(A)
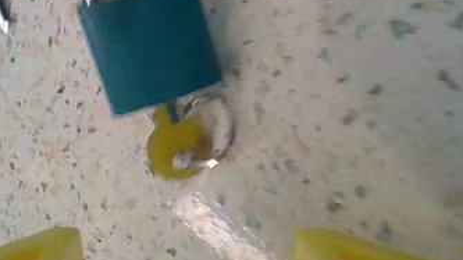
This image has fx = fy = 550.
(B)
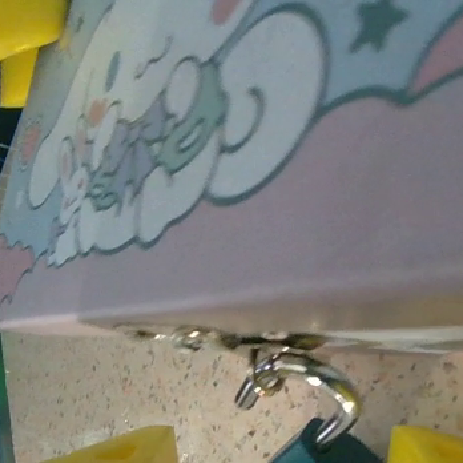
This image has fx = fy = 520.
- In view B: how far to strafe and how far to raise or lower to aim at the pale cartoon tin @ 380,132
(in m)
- right 0.006 meters, up 0.064 meters
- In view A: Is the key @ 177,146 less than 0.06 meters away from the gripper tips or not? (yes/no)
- yes
